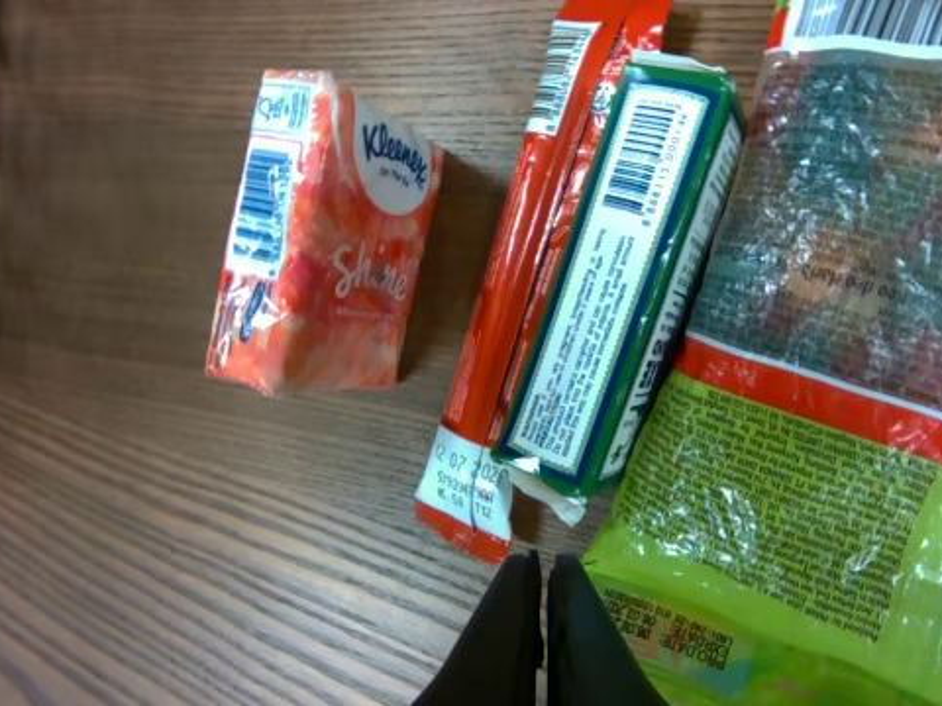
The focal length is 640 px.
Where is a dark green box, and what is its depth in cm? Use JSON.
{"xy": [627, 275], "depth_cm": 13.2}
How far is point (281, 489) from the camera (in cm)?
20.8
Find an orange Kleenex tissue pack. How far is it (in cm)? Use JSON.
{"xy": [322, 234], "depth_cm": 14.3}
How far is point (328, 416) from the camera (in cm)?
20.2
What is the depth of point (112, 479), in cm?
23.7
